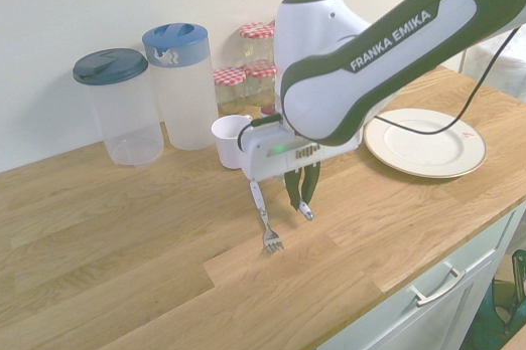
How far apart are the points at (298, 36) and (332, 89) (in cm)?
12.6
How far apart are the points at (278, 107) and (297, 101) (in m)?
0.15
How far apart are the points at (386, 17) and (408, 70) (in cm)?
4.9
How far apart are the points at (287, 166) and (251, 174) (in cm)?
5.9
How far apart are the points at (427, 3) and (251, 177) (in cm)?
34.6
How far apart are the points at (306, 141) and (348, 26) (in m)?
0.19
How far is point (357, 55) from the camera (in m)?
0.35
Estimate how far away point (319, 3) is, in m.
0.45
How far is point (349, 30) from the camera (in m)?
0.46
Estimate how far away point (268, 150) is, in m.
0.56
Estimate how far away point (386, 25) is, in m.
0.33
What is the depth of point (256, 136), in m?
0.54
